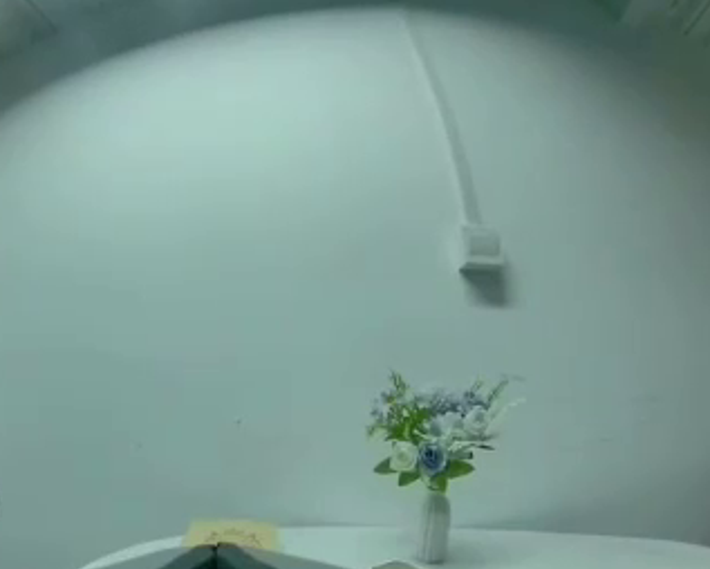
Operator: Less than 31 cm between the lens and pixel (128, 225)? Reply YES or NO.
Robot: NO
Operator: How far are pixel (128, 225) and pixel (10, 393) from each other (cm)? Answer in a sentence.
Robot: I'd say 60.2 cm.
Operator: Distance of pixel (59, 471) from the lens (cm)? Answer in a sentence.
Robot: It's roughly 53.2 cm from the lens.
